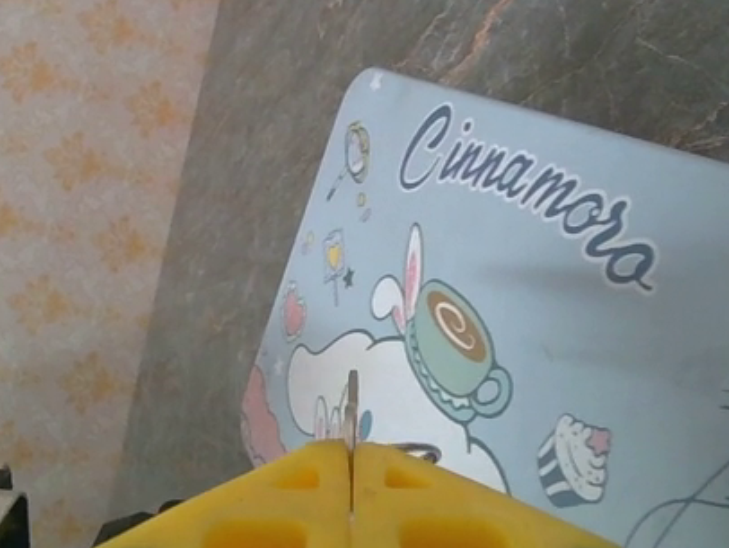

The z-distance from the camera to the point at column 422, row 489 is 7.9 cm.
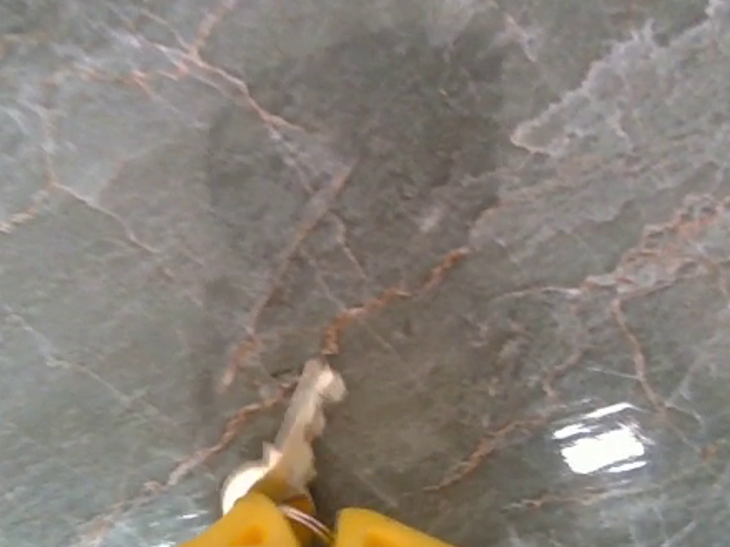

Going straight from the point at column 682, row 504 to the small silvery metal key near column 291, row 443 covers 5.6 cm.
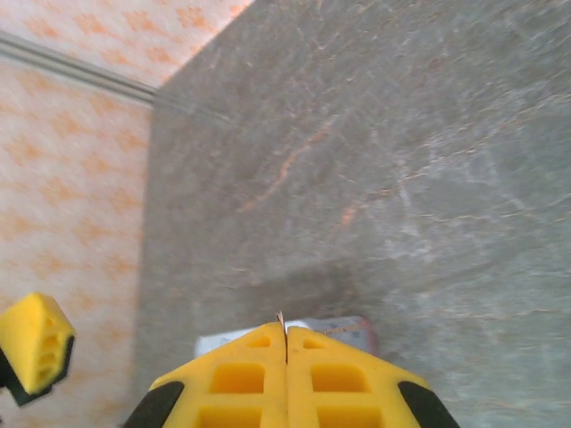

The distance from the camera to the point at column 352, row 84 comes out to 35.2 cm.
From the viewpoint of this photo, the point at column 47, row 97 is 69.5 cm away.
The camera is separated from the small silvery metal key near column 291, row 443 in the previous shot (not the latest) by 9.1 cm.
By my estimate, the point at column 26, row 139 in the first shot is 65.5 cm from the camera.
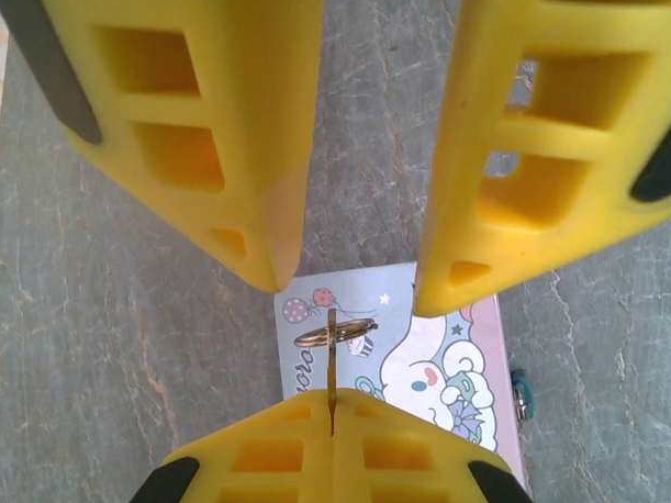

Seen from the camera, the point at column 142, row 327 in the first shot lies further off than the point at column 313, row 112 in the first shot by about 29.6 cm.
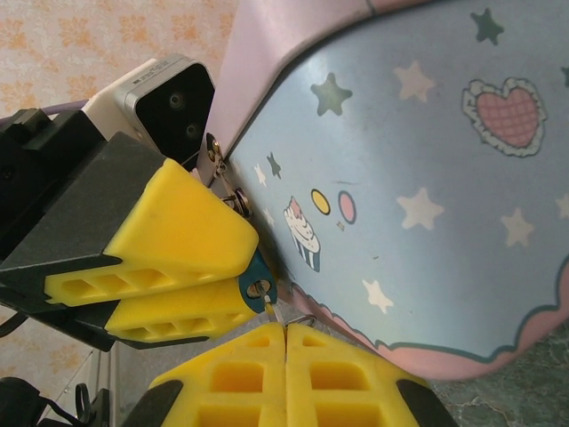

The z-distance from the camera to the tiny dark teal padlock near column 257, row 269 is 10.5 cm.
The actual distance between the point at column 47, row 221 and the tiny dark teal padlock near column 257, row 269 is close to 6.3 cm.
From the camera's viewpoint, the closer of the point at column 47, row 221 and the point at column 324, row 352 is the point at column 324, row 352.
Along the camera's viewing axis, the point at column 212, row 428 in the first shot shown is 47.4 cm out.
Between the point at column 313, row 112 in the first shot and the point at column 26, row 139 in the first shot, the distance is 37.2 cm.
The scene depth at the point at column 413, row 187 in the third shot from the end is 28.9 cm.
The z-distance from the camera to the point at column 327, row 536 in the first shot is 7.1 cm.
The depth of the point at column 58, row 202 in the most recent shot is 10.6 cm.
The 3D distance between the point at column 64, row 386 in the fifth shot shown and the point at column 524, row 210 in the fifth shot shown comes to 81.0 cm.
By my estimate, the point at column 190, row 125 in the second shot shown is 8.3 cm from the camera.
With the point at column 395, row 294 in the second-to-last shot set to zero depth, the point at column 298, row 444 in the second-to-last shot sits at -16.9 cm.
